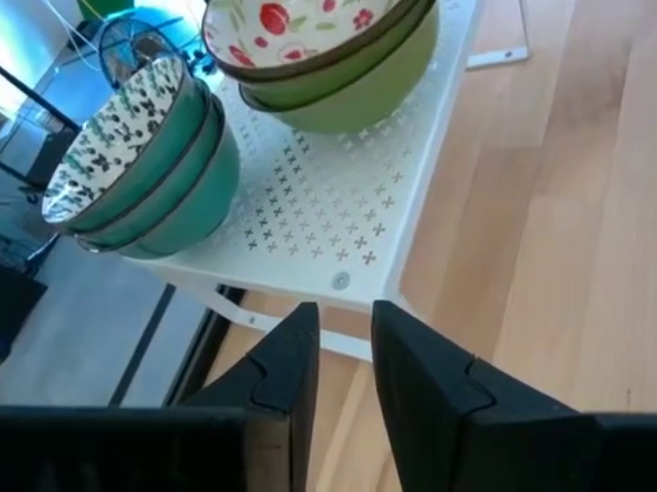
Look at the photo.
depth from camera for the spot at 392,131
=> ~26.1 centimeters
The spot at 230,59 is how far from the spot at 400,369?
=> ~19.8 centimeters
Looking at this photo, what's the depth of the spot at 568,310?
=> ~30.0 centimeters
